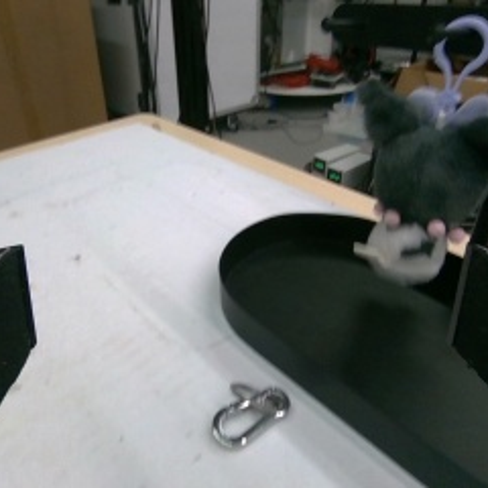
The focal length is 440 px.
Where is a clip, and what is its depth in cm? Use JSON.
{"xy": [267, 401], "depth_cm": 25.4}
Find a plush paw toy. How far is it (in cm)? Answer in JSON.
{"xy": [442, 155], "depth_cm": 25.0}
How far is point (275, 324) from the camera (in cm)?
31.3
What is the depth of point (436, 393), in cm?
25.7
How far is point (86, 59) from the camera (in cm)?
194.2
